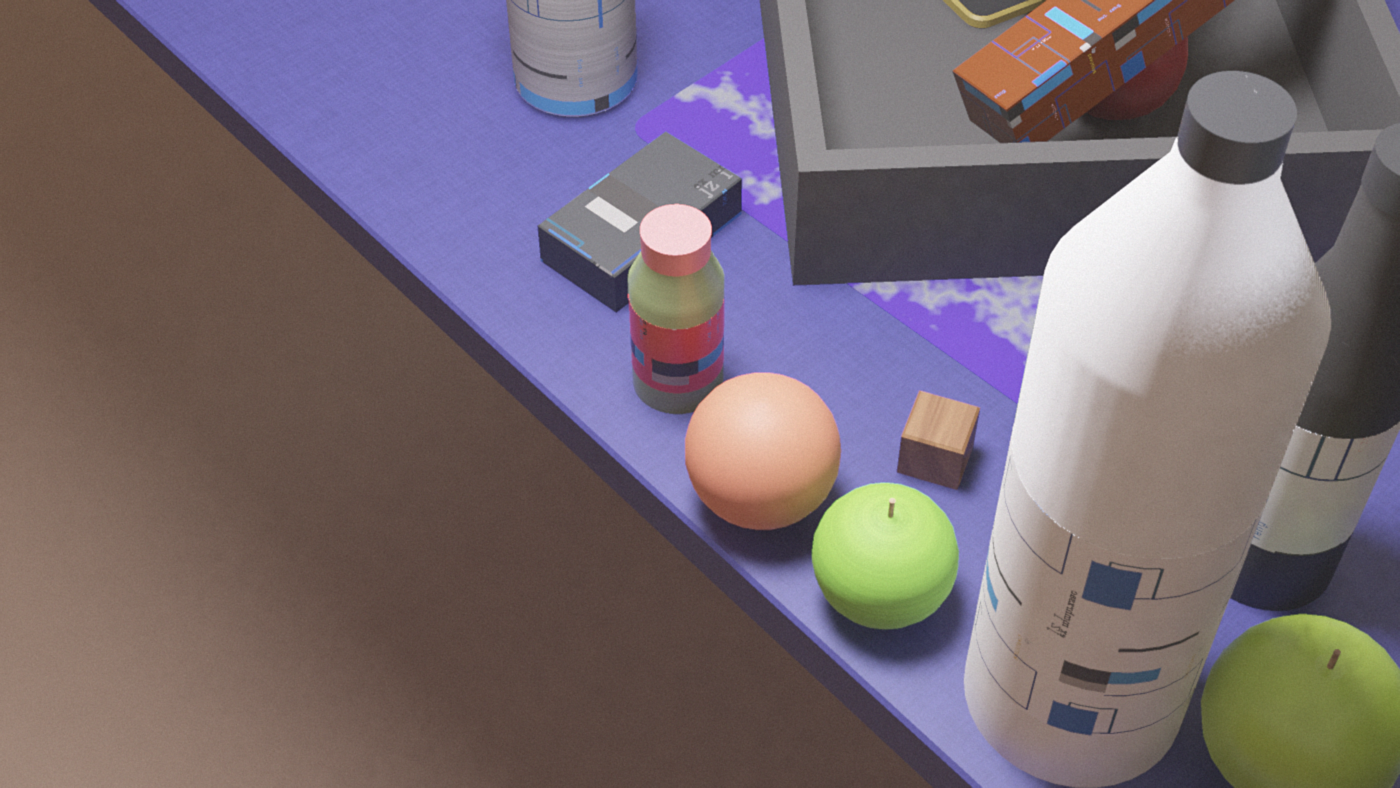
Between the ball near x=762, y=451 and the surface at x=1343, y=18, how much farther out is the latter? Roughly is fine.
I'd say 18cm.
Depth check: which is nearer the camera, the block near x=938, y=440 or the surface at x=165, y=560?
the block near x=938, y=440
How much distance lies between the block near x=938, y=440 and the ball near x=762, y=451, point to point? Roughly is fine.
About 9cm, straight-line.
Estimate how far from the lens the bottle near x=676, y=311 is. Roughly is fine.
Somewhere near 80cm.
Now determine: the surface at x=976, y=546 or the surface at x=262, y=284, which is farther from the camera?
Looks like the surface at x=262, y=284.
